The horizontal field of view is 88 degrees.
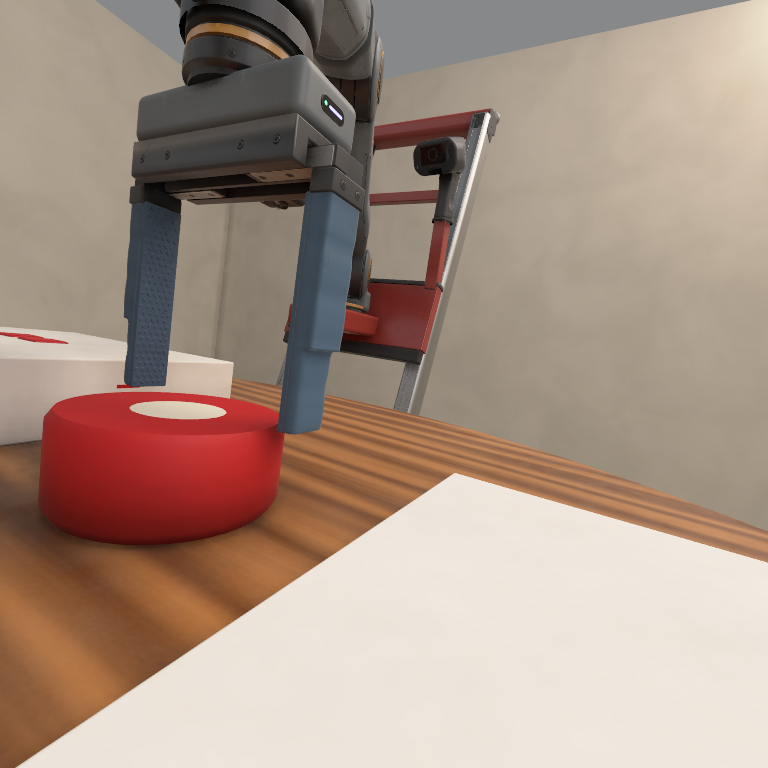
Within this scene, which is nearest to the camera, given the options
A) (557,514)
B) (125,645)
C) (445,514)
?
(125,645)

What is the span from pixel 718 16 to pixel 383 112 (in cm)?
172.8

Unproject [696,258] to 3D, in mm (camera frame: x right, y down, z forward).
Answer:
(1458, -585, 1849)

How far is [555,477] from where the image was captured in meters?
0.383

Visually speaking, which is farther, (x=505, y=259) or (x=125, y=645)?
(x=505, y=259)

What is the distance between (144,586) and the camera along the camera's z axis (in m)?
0.147

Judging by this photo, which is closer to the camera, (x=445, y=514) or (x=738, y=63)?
(x=445, y=514)

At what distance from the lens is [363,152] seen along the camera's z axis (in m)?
0.668

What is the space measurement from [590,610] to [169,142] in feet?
1.033

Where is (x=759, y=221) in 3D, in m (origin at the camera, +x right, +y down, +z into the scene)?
(1.652, -0.715, 1.743)

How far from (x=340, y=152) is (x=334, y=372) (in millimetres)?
2659

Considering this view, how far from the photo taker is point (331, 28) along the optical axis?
340 mm

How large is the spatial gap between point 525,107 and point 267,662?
275.4 centimetres

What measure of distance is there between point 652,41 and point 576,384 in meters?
1.693

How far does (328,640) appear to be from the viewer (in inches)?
5.07

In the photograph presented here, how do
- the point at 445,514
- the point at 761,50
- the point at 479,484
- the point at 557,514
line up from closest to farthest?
the point at 445,514 → the point at 557,514 → the point at 479,484 → the point at 761,50

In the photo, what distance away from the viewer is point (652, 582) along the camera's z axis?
0.197m

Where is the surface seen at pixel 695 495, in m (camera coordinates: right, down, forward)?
(1.464, 0.524, 1.862)

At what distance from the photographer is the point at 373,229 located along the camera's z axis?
2657mm

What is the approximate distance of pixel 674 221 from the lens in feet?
6.187

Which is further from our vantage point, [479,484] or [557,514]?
[479,484]

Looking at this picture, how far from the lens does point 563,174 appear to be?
210.9 cm

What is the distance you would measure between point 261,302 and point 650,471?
9.159ft
